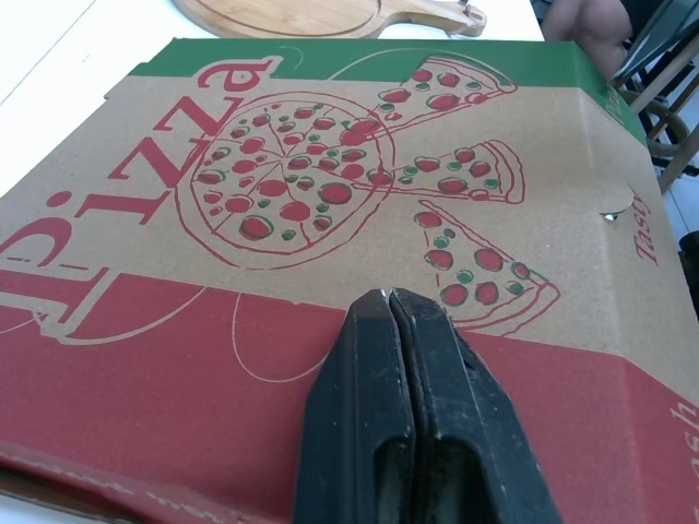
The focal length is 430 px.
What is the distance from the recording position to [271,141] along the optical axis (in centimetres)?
16.0

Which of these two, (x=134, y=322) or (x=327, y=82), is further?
(x=327, y=82)

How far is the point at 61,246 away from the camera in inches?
5.07

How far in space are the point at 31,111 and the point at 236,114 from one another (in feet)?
0.54

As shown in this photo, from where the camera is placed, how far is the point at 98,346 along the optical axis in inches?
4.11

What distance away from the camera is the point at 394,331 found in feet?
0.24

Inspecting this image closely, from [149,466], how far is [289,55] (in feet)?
0.60

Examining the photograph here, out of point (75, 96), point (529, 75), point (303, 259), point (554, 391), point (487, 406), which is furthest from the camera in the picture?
point (75, 96)

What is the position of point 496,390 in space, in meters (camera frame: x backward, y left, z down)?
(-0.066, -0.022, 0.020)

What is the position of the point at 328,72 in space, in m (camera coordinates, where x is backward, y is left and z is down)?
(-0.190, 0.010, -0.084)

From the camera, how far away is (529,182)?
133 mm

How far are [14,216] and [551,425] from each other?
164 millimetres

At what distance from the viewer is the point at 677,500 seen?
0.255 ft

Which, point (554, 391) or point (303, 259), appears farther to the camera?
point (303, 259)

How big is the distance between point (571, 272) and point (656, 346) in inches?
0.97

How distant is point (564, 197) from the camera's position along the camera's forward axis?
12.7cm

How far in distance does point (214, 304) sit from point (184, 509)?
4.8 centimetres

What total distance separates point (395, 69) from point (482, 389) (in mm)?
158

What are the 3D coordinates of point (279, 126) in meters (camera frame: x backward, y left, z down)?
(-0.166, 0.028, -0.053)

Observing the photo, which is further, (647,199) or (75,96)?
(75,96)

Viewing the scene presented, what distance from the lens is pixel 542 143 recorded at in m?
0.14

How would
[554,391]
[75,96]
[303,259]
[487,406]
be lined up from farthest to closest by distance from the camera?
[75,96]
[303,259]
[554,391]
[487,406]

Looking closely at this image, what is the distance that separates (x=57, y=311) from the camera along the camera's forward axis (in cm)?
11.2
